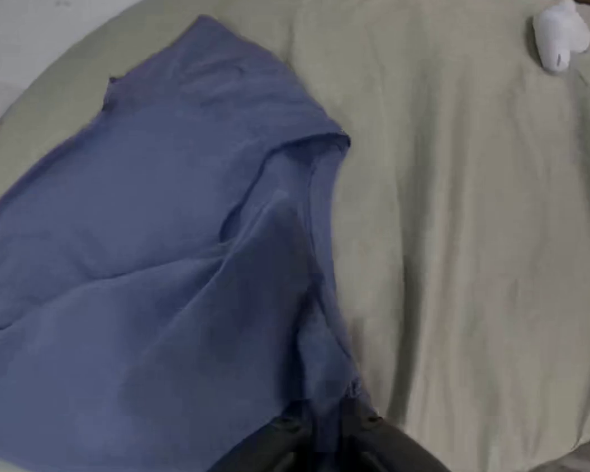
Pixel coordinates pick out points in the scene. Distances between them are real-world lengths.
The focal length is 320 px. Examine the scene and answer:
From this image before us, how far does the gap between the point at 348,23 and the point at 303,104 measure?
0.151 meters

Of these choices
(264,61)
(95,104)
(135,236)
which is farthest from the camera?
(95,104)

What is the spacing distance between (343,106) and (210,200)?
0.385 ft

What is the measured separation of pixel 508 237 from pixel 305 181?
0.386ft

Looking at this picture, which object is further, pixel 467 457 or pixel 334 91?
pixel 334 91

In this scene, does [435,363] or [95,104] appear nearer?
[435,363]

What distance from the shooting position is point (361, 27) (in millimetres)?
276

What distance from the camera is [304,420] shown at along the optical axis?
8.4 cm

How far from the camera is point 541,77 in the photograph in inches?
7.76

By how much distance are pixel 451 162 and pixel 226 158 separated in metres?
0.139

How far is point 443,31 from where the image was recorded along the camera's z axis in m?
0.249

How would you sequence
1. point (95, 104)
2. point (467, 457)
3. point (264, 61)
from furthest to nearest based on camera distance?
point (95, 104)
point (264, 61)
point (467, 457)

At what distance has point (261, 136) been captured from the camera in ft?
0.655

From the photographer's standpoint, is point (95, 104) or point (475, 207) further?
point (95, 104)

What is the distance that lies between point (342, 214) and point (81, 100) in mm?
483

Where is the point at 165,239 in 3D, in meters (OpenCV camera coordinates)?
(-0.077, 0.001, 0.181)

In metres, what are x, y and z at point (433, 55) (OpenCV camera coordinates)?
(0.115, -0.161, 0.232)

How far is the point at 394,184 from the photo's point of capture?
0.585 ft

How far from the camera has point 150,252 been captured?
7.02 inches

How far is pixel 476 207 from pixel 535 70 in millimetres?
179

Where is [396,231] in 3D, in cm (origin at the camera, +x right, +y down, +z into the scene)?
(5.4, -0.3, 16.4)

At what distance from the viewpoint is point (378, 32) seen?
0.266m

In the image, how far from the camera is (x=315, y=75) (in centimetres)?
24.8
